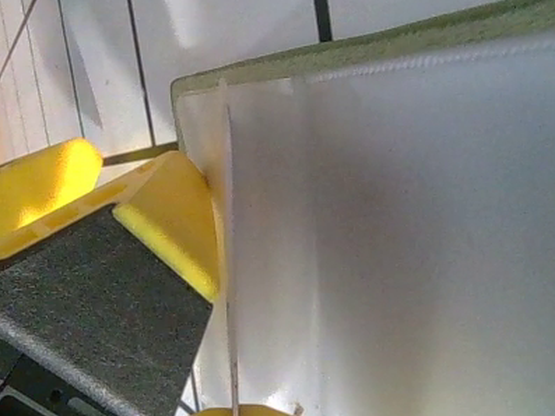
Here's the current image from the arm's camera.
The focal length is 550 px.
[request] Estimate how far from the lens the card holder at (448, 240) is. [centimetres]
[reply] approx. 8.8 centimetres
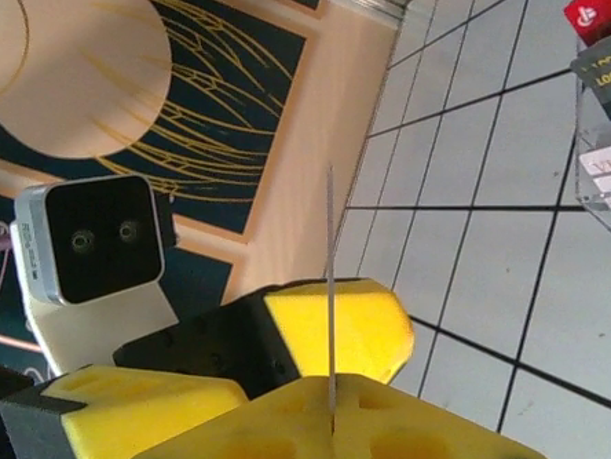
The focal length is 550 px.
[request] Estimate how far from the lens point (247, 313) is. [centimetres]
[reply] approx. 21.7 centimetres
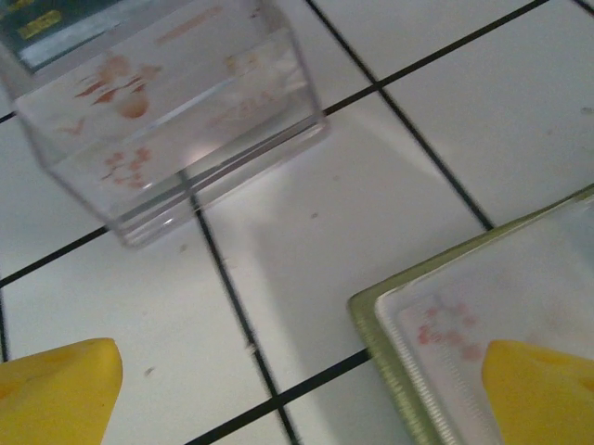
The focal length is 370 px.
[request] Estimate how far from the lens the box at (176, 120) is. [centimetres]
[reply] approx. 15.0 centimetres
